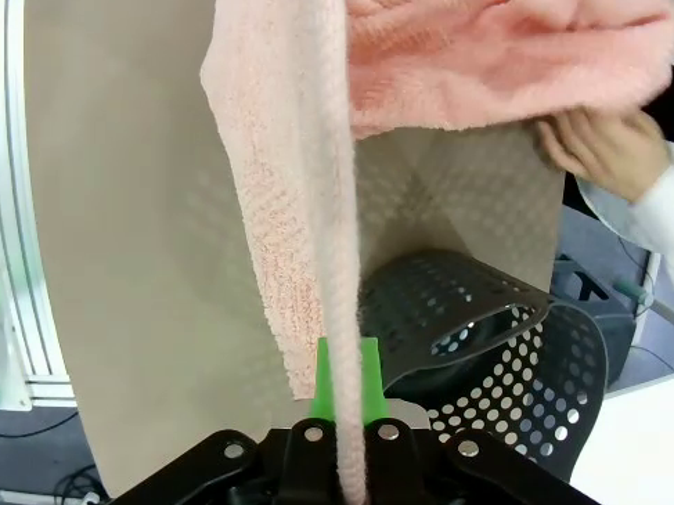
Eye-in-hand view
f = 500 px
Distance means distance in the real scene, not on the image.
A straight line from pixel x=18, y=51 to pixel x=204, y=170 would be 33cm long.
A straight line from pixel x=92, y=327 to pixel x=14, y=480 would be 175cm long.
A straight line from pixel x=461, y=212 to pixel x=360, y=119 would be 19cm long.
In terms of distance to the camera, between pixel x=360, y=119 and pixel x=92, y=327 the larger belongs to pixel x=92, y=327.
